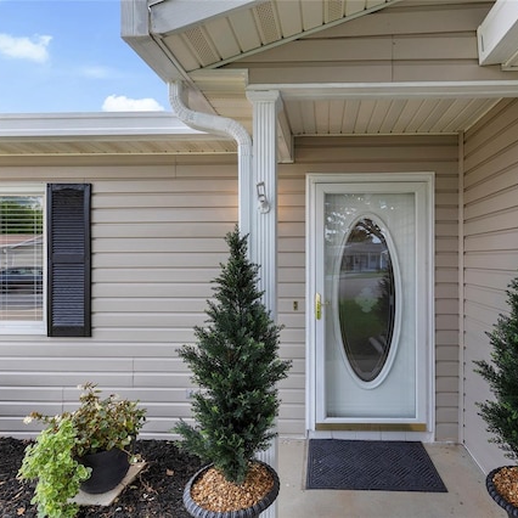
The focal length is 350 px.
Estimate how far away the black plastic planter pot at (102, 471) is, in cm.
219.5
